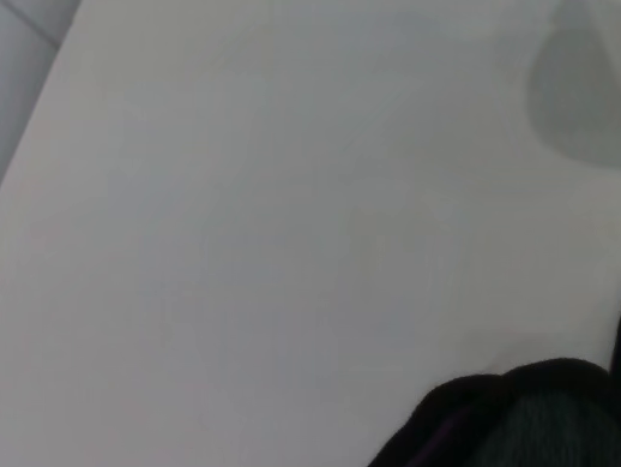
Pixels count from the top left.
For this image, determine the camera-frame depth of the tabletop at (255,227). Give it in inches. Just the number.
11.2
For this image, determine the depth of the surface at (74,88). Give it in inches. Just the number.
14.7
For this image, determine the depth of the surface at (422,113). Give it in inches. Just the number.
10.6
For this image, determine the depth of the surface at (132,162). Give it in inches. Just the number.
13.0
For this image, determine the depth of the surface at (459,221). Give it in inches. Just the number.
9.6
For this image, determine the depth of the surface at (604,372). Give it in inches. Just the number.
8.0
